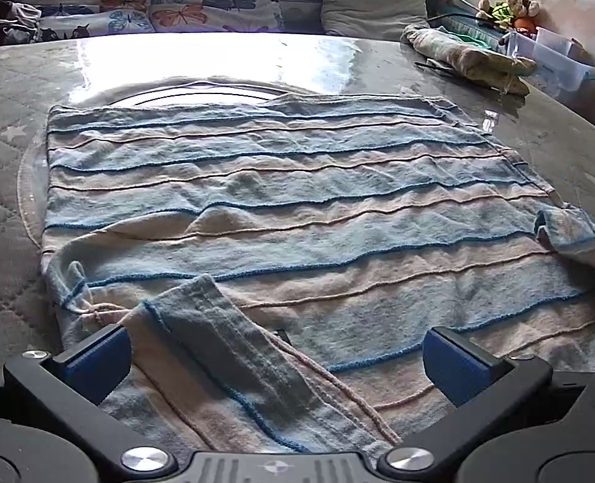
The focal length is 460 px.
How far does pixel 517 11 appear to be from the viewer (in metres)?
1.88

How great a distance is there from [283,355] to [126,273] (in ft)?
0.30

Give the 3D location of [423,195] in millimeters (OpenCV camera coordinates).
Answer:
(93, -33, 330)

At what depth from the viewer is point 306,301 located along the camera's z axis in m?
0.23

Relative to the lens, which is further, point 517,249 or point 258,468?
point 517,249

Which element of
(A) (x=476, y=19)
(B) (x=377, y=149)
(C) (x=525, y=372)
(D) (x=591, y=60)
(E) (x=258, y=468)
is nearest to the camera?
(E) (x=258, y=468)

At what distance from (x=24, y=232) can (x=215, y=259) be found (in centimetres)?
12.1

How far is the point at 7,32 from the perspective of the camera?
118.7cm

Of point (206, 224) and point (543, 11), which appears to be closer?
point (206, 224)

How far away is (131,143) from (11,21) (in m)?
1.38

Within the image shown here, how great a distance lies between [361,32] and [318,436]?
2.13 meters

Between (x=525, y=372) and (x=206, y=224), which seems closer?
(x=525, y=372)

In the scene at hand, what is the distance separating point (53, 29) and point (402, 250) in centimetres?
169.8

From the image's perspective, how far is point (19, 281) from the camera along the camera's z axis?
213 millimetres

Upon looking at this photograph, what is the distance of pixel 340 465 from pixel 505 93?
688mm

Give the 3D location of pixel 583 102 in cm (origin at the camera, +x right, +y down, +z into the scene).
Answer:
(125.3, -58.8, 164.5)

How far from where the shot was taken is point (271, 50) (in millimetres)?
574

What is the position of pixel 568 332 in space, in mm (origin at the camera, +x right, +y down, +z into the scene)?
(160, 55, 233)

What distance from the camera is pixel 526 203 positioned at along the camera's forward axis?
13.65 inches

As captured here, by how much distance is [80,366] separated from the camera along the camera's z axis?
0.10 metres

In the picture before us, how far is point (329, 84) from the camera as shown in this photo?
501 millimetres

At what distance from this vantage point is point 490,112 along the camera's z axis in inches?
21.05

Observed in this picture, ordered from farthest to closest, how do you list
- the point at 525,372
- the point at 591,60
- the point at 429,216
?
the point at 591,60
the point at 429,216
the point at 525,372
